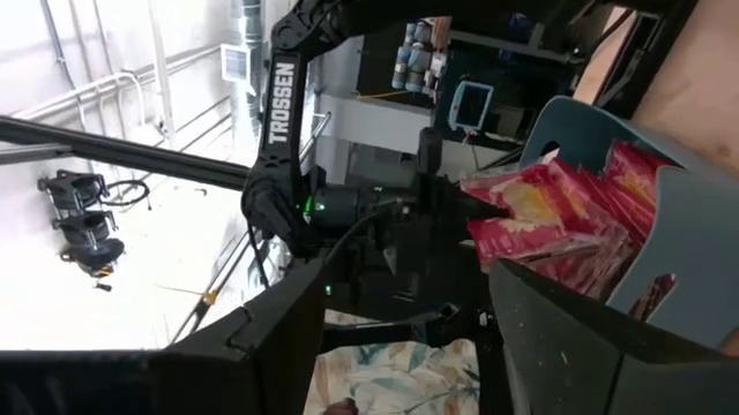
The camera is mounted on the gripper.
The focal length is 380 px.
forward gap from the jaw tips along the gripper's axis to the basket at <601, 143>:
0.346 metres
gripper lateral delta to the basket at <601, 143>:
0.261 metres right
